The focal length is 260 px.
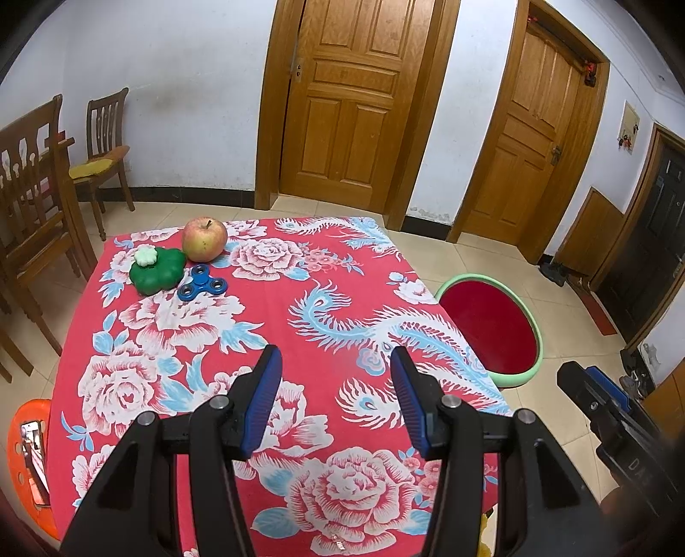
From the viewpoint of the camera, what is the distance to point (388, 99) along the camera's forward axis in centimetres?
133.4

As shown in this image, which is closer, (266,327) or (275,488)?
(275,488)

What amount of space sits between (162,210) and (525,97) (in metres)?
2.681

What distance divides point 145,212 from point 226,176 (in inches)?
26.10

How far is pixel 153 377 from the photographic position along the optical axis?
0.223 metres

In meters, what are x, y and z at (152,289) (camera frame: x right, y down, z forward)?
(-0.257, 0.009, 0.297)

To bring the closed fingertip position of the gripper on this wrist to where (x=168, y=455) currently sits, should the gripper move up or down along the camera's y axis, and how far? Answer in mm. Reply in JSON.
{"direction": "down", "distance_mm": 20}

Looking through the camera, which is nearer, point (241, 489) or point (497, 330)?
point (241, 489)

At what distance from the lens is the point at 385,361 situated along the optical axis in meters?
0.296

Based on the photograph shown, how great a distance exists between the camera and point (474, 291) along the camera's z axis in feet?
1.654

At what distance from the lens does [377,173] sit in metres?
1.678

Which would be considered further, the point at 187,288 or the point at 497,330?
the point at 497,330

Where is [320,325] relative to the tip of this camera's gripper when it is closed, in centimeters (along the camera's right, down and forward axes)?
(-2.3, 1.7, 19.2)

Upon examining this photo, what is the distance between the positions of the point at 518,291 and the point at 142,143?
2.747 meters

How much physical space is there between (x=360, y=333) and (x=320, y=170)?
1.636 metres

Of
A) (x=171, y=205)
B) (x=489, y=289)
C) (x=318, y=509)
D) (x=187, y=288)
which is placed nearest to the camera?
(x=318, y=509)

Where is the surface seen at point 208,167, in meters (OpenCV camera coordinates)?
(-0.844, -0.750, 1.435)

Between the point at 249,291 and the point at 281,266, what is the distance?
7.0 cm

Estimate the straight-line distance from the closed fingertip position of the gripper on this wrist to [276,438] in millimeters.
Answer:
148

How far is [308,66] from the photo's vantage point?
1234mm

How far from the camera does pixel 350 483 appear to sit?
0.613 ft

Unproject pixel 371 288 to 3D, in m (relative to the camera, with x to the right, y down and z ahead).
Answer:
(0.048, 0.007, 0.389)

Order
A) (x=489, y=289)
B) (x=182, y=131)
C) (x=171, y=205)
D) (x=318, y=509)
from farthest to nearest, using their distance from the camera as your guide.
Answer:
1. (x=171, y=205)
2. (x=182, y=131)
3. (x=489, y=289)
4. (x=318, y=509)

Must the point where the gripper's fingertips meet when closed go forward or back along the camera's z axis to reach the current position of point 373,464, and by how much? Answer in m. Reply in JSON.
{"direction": "forward", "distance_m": 0.073}

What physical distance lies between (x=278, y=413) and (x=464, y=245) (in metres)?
1.852

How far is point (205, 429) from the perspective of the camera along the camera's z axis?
61 millimetres

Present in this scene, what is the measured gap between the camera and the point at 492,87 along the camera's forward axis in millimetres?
1015
